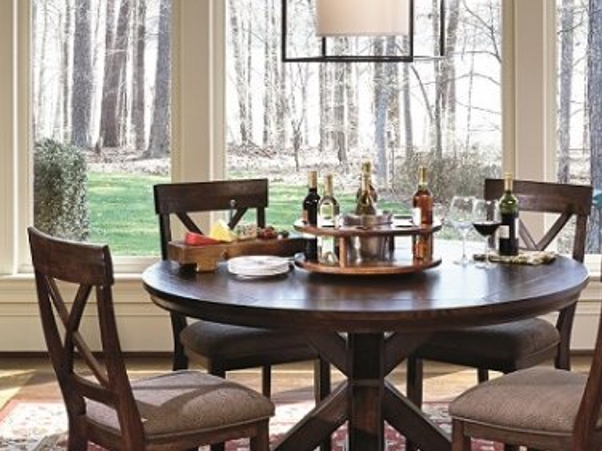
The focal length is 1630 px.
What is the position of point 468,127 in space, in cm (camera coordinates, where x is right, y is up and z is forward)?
(73, 43, 720)

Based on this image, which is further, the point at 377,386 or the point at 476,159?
the point at 476,159

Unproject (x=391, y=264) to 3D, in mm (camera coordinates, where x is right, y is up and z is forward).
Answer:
(257, -112, 4653)

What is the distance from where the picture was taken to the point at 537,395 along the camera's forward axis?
420 centimetres

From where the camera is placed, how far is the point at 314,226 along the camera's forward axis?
15.5 feet

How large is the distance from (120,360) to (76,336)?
0.15 meters

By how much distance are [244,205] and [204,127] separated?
4.93ft

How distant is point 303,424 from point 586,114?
2.94 meters

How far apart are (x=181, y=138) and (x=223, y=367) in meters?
2.36

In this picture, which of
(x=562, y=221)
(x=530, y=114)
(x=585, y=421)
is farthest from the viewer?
(x=530, y=114)

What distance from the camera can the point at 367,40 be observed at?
7.16 m

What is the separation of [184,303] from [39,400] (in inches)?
85.0

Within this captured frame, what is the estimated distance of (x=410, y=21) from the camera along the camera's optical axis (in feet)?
16.1

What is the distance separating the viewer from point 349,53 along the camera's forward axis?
7.11 m

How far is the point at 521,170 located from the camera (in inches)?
281

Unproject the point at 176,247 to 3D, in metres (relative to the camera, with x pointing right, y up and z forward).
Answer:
(-0.36, -0.06, 4.68)

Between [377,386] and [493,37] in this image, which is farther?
[493,37]

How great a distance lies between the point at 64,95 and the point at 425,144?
160 cm

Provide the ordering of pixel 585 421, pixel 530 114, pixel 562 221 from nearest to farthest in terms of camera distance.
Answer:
pixel 585 421
pixel 562 221
pixel 530 114

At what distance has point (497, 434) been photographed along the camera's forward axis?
4.20 metres

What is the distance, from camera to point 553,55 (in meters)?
7.15

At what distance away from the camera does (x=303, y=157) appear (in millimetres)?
7225

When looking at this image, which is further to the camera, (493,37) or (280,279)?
(493,37)
